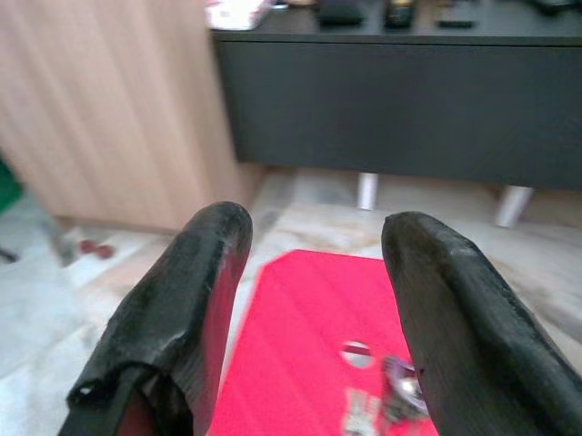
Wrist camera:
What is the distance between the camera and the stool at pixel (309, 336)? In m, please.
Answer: 0.388
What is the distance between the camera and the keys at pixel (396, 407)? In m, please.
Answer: 0.322
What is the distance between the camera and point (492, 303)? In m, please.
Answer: 0.059
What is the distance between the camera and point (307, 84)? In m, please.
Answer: 0.827
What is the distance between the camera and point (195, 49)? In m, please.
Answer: 0.754
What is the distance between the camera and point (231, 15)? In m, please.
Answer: 0.761
